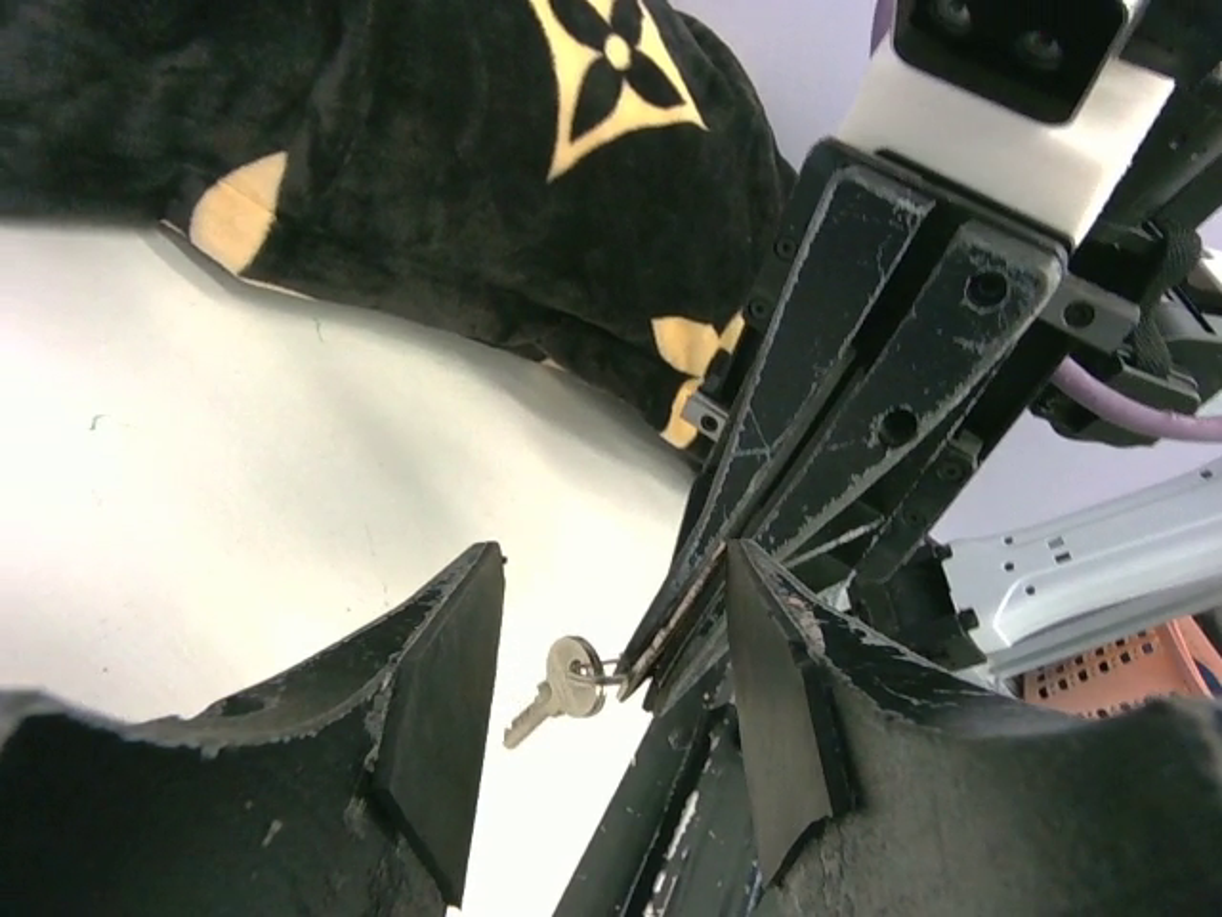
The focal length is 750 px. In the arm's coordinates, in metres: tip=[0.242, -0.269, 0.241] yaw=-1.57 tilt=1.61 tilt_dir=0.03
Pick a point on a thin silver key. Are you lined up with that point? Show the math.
Thin silver key: pixel (566, 696)
Where the gripper would land if it went straight down: (238, 826)
Gap right in the image ~ 0.017 m
Gap up in the image ~ -0.012 m, ignoring height (the point only appears above the landing spot because of the viewpoint)
Image right, in the arm's axes = (cos(yaw), sin(yaw)) = (cos(-1.57), sin(-1.57)) = (0.001, -1.000)
Image up, in the arm's axes = (-sin(yaw), cos(yaw)) = (1.000, 0.001)
Move = gap right * image right + gap up * image up = 0.017 * (0.001, -1.000) + (-0.012) * (1.000, 0.001) = (-0.012, -0.017) m
Goal = tip + move = (0.242, -0.269) + (-0.012, -0.017) = (0.230, -0.286) m
Distance to move = sqrt((-0.012)**2 + (-0.017)**2) = 0.021 m
Lined up (within 0.02 m)? 0.021 >= 0.02, so no
